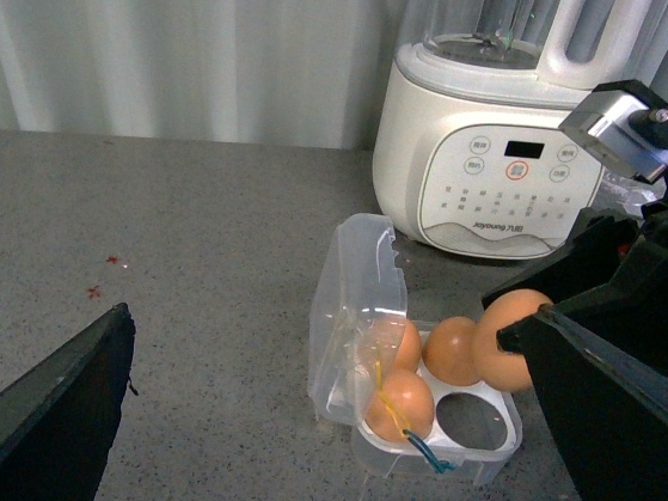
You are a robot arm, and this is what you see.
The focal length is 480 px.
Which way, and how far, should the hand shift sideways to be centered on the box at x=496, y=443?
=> 11.9 cm right
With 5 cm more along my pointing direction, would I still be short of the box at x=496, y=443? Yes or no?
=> yes
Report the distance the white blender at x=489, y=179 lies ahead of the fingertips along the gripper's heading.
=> 30.4 cm
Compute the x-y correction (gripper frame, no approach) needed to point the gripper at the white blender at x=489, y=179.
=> 17.2 cm right; 10.9 cm down
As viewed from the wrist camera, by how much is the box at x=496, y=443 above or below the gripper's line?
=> 18.8 cm down
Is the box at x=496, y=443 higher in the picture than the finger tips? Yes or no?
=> no
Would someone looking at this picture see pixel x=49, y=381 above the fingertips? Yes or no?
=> no
